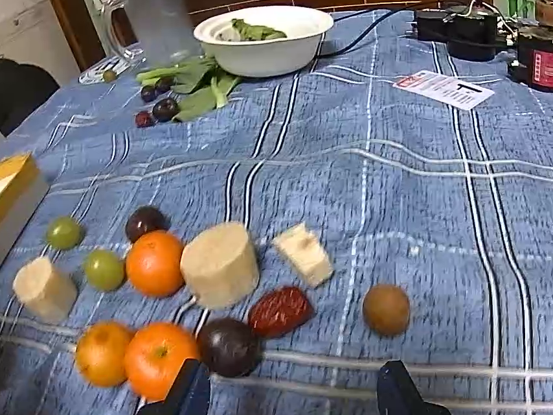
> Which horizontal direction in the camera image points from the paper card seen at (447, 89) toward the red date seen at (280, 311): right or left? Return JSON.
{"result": "left"}
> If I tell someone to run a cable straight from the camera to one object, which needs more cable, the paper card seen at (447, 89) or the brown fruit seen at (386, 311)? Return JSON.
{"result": "the paper card"}
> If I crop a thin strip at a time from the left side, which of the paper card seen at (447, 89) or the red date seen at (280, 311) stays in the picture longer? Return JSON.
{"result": "the paper card"}
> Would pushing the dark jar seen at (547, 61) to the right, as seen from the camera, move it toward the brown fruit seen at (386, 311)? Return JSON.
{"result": "no"}
